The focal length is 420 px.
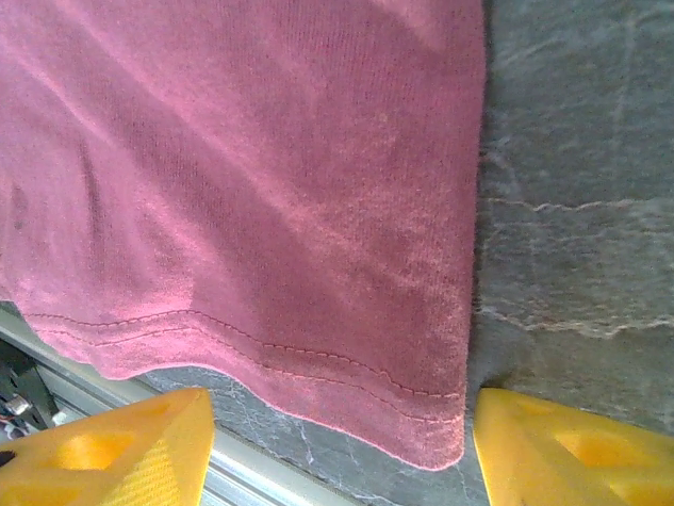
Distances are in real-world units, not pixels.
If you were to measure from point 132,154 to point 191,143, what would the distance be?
0.02 metres

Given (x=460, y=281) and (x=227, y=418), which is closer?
(x=460, y=281)

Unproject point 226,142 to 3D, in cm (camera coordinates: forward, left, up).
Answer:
(8.1, 2.1, 2.1)

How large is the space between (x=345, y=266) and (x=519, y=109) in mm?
42

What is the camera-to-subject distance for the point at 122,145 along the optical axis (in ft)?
0.30

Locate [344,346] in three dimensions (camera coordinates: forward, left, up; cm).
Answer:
(9.3, -0.2, -2.1)

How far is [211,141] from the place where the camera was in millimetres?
82

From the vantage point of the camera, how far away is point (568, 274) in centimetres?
6.9

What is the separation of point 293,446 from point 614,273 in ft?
0.38

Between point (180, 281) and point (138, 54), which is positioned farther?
point (180, 281)

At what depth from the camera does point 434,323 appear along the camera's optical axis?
80 millimetres

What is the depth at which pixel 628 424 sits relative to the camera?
0.255ft

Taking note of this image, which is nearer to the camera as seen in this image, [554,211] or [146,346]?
[554,211]

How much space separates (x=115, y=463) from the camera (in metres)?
0.06

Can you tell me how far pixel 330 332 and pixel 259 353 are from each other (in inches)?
0.83

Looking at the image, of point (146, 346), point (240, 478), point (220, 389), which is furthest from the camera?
point (240, 478)

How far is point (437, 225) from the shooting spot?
2.80 inches

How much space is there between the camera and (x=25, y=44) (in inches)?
3.54

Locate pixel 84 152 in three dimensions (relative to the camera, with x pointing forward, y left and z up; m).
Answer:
(0.099, 0.060, 0.024)

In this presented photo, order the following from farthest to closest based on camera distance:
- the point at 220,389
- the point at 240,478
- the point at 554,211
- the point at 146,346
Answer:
the point at 240,478, the point at 220,389, the point at 146,346, the point at 554,211

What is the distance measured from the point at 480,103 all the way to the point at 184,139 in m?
0.06

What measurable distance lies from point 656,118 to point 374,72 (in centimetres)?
3.9

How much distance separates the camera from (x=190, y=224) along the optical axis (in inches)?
3.69
